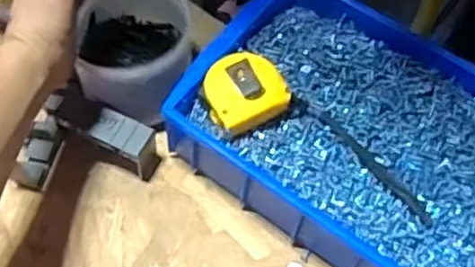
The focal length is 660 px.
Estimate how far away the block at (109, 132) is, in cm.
61.2
